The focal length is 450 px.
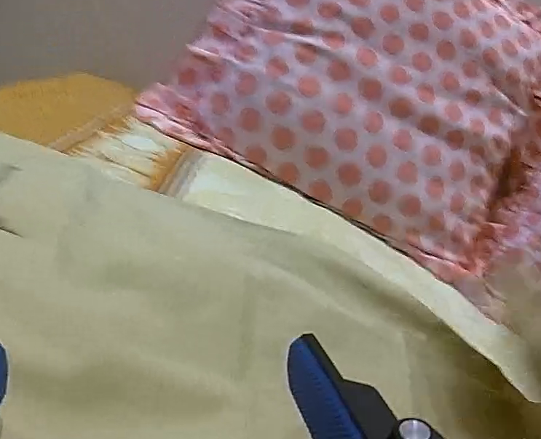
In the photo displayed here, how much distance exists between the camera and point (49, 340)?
6.17 inches

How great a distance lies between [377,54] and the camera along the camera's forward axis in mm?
537

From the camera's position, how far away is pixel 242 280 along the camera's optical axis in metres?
0.290

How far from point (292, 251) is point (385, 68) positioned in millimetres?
317

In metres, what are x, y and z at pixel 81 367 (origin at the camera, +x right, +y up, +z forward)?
(-0.071, -0.058, 0.156)

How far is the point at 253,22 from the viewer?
0.548 meters

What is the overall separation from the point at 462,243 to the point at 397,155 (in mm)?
158

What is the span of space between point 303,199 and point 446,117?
227 millimetres

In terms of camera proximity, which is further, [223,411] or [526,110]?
[526,110]

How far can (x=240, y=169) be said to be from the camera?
528 mm

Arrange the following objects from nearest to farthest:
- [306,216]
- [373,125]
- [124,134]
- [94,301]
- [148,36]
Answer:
1. [94,301]
2. [124,134]
3. [306,216]
4. [373,125]
5. [148,36]

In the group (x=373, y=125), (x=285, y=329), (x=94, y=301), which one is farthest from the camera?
(x=373, y=125)

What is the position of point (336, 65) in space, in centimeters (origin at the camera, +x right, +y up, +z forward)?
(8.8, 18.8, 53.2)

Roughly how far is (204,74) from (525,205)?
0.529 metres

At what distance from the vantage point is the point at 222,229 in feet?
1.068

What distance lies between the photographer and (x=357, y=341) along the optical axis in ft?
1.008

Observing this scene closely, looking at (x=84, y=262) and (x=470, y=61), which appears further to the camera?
(x=470, y=61)

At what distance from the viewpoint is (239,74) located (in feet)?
1.737

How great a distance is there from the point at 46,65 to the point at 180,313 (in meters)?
0.592

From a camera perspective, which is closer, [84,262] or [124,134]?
[84,262]

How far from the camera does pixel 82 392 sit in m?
0.148

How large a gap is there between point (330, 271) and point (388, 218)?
23.8 cm

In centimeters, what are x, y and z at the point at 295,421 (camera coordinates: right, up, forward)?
(1.7, -10.2, 21.4)
